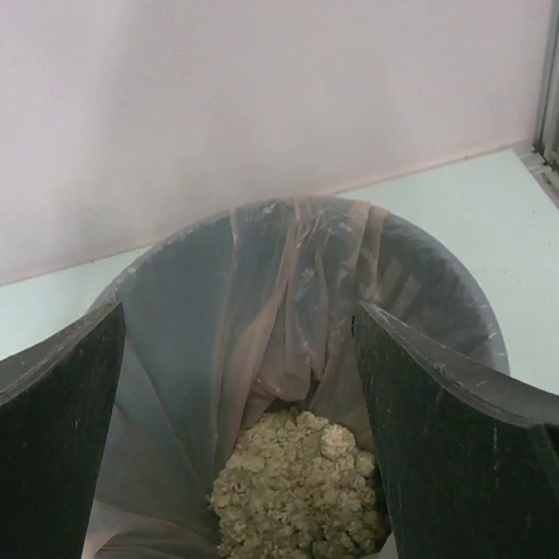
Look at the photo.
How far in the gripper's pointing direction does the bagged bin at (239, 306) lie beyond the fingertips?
Approximately 11.5 centimeters
